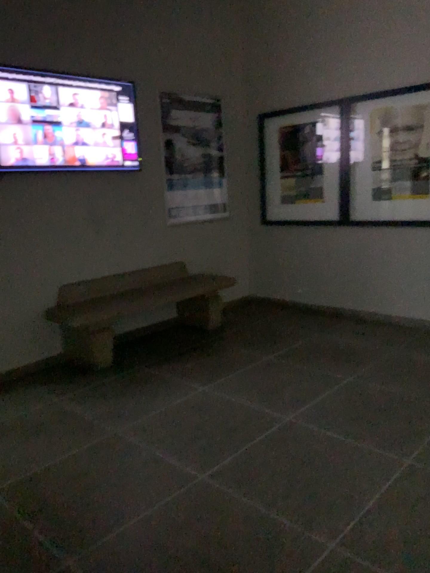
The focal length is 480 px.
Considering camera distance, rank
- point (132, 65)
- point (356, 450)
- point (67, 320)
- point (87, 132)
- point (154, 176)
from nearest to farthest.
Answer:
point (356, 450), point (67, 320), point (87, 132), point (132, 65), point (154, 176)

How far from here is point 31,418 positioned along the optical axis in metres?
2.88

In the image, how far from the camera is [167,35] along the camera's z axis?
171 inches

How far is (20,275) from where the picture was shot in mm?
3553

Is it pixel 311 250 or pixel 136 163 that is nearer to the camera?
pixel 136 163

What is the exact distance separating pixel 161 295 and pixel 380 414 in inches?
78.6

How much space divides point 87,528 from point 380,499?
120 cm

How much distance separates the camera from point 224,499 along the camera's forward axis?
206cm

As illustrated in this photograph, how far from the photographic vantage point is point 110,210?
410 cm

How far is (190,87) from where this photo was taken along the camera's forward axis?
4.59m

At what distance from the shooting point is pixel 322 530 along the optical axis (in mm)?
1835

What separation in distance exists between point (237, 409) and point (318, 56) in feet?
10.8

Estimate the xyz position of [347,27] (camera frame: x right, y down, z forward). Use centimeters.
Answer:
(115, -220, 418)

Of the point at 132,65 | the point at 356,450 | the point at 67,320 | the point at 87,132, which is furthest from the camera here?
the point at 132,65

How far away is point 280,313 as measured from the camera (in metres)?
4.79

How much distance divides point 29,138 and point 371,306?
3.22 m

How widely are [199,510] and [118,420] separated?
37.8 inches

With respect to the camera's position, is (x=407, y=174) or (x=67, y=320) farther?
(x=407, y=174)

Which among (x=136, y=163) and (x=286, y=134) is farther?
(x=286, y=134)

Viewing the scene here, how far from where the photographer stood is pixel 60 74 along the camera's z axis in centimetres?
360

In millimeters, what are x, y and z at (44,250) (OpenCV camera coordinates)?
(-1296, -226, 3686)

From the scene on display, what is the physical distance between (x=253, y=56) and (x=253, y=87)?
293 millimetres

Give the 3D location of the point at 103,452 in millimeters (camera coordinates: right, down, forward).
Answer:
(-570, 883, 2471)
